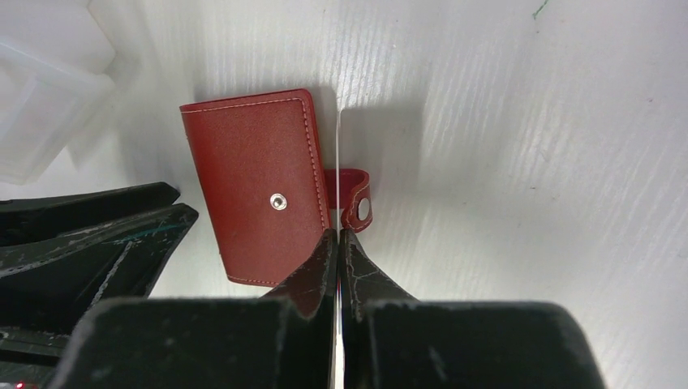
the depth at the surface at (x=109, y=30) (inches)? 7.8 in
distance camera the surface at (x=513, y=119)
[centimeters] 14.0 cm
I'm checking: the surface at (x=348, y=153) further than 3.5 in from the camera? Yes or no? yes
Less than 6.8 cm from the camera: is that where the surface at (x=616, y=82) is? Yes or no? no
